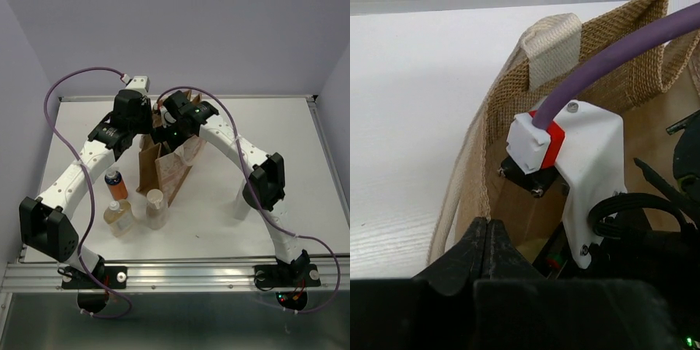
Q1. Tool tip moves 4.5 centimetres along its heading. Still short of the pale webbing handle near (548,51) afterwards? Answer yes or no.
A1. Yes

Q2. Need the left-right offset of the pale webbing handle near (548,51) wrt the fingertips. (in centimeters)
A2. right: 3.1

